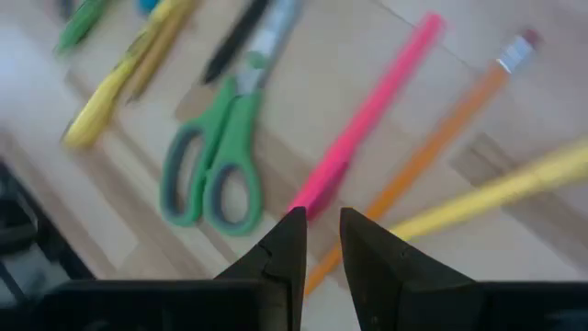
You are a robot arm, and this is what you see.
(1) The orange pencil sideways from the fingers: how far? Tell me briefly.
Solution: Approximately 10.1 centimeters right.
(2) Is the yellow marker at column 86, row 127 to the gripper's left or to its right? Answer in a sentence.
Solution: I'm going with left.
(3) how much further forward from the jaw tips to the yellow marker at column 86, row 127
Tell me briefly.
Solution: Looks like 12.1 centimeters.
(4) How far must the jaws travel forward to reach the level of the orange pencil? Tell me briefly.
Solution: 6.1 centimeters or so.
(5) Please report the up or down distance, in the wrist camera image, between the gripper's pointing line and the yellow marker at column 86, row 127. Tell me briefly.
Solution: 0.6 centimeters up in the tool frame.
